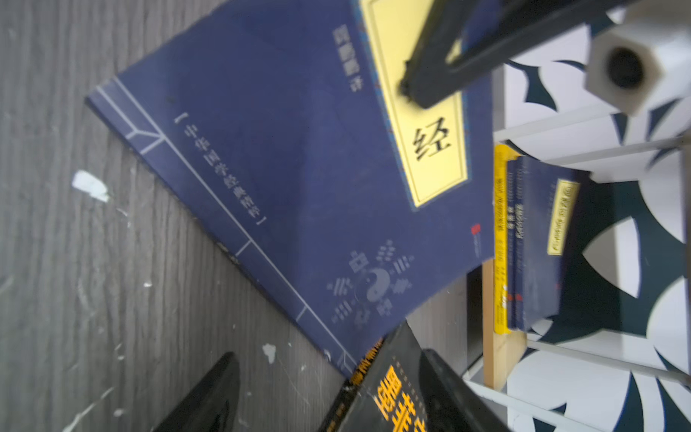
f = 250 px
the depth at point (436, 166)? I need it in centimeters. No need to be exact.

~13 cm

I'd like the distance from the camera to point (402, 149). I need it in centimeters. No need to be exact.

~12 cm

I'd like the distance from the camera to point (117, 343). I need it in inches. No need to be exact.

~4 in

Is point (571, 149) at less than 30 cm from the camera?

no

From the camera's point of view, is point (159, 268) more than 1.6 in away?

yes

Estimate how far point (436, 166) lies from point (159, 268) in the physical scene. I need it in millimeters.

~132 mm

